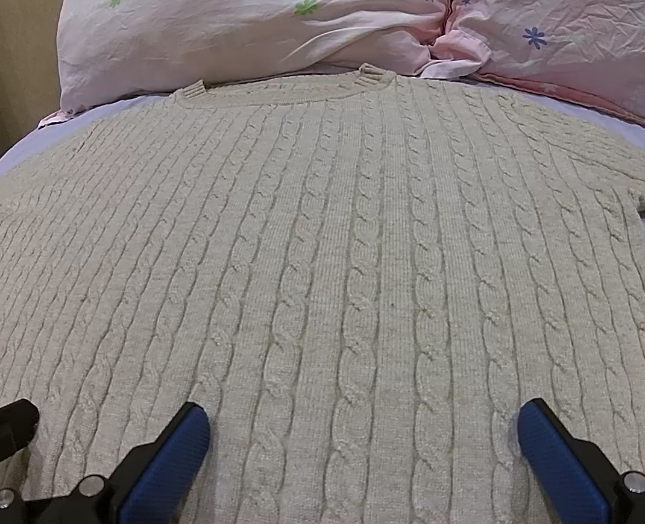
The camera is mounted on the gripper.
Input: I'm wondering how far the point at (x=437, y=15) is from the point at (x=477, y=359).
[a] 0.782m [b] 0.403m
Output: b
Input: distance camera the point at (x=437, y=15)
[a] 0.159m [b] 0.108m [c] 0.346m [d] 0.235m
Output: c
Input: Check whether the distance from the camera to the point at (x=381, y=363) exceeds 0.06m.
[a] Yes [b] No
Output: a
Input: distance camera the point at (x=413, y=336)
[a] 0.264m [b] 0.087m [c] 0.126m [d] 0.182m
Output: c
